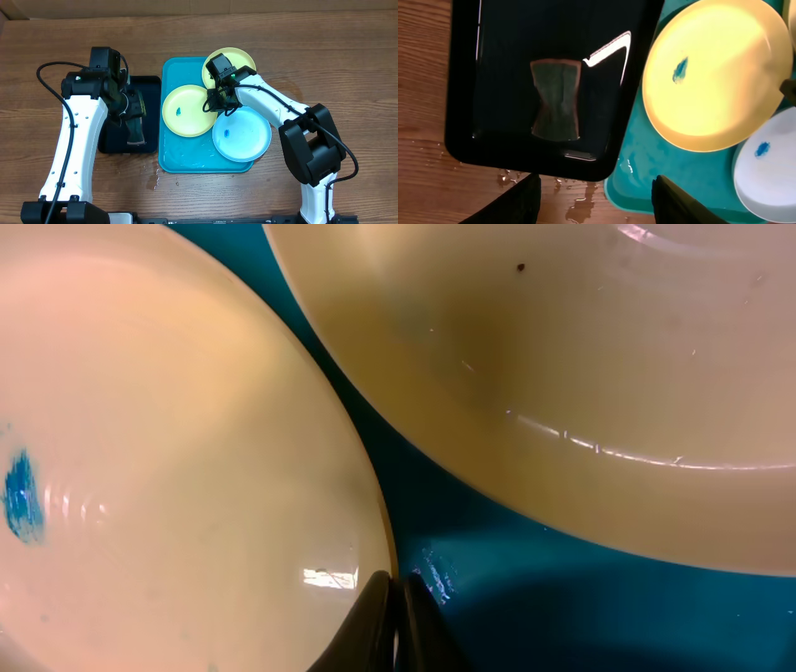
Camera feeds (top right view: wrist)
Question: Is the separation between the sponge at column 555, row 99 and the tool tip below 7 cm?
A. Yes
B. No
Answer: B

